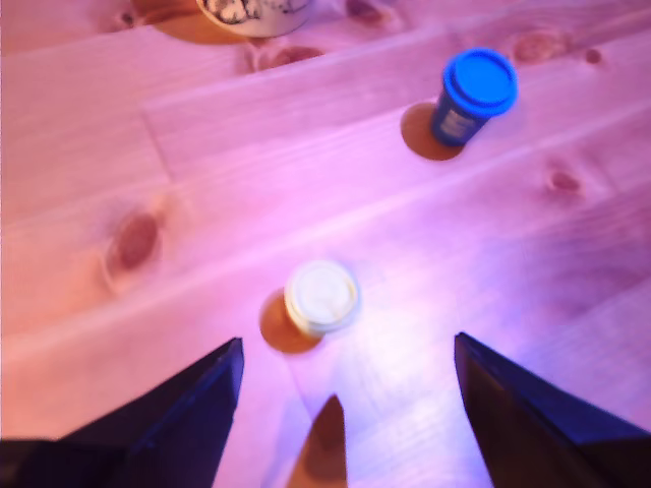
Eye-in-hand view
So which is further, the spot at 310,25 or the spot at 85,347? -> spot at 310,25
Looking at this photo, what's the depth of the spot at 59,117 in centimeters? Leave out the unit. -> 22.4
Find the distance between the spot at 529,355 and the camera. I need it in centimeters. Leave out the unit. -> 21.6
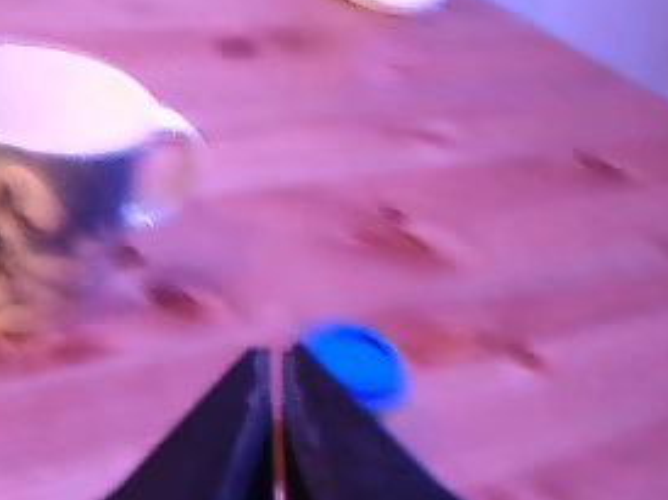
So which is further, the spot at 627,474 or the spot at 262,374? -> spot at 627,474
Looking at this photo, what's the depth of the spot at 410,20 in centimeters? Leave out the unit. -> 78.3
Find the distance between the spot at 108,330 and the camera. I need it in centimeters. Leave out the unit. -> 40.1
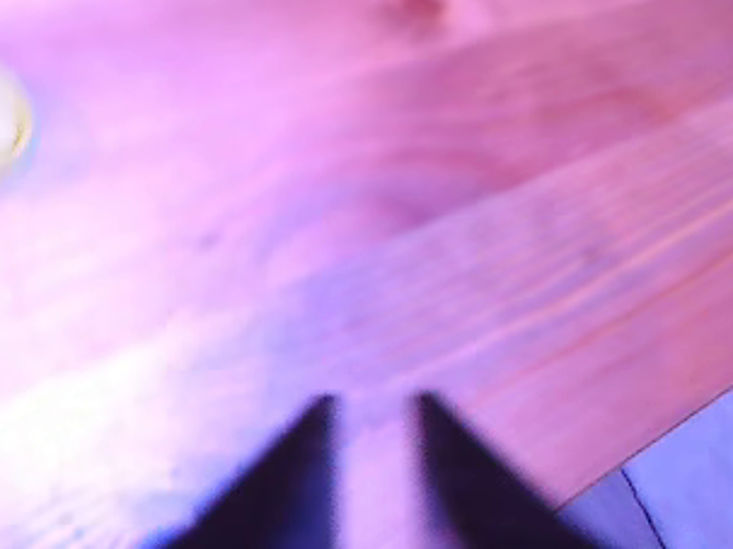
So which is further, the spot at 661,390 or the spot at 100,412? -> spot at 661,390
Looking at this photo, what's the depth of the spot at 267,141 in centimeters? Leave out the unit. -> 27.4
Find the distance between the spot at 509,351 and the camera. I need it in centimeters. Leave out the unit. -> 30.5
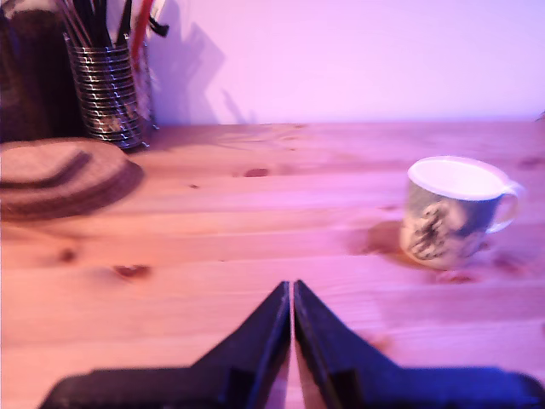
So which is further, the spot at 69,365 or the spot at 524,222? -> spot at 524,222
Looking at this photo, what's the depth of the spot at 62,239 in centimeters? Leave out the unit. -> 38.8
Find the distance between the spot at 297,270 and the camera. I need it in centimeters. Leave out the unit. -> 35.0
